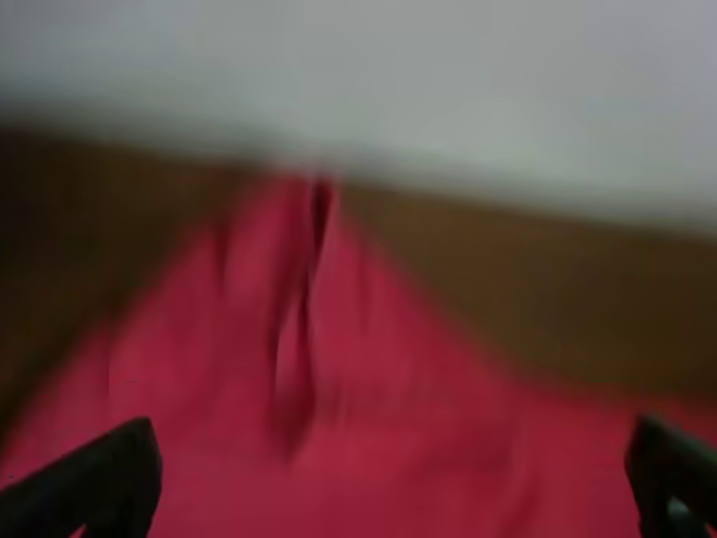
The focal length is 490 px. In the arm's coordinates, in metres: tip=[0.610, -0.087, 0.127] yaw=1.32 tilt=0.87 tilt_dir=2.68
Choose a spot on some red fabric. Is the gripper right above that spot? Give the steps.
Red fabric: at (344, 425)
Where the gripper would land: (322, 456)
Offset right in the image: about 0.009 m
Offset up in the image: about 0.013 m
Image right, in the arm's axes = (cos(yaw), sin(yaw)) = (cos(1.32), sin(1.32)) = (0.248, 0.969)
Image up, in the arm's axes = (-sin(yaw), cos(yaw)) = (-0.969, 0.248)
Move = offset right * image right + offset up * image up = 0.009 * (0.248, 0.969) + 0.013 * (-0.969, 0.248) = (-0.010, 0.012) m
Goal = tip + move = (0.610, -0.087) + (-0.010, 0.012) = (0.600, -0.075) m
Length of the move = sqrt((-0.010)^2 + 0.012^2) = 0.016 m
Lined up (within 0.02 m)? 0.016 < 0.02, so yes
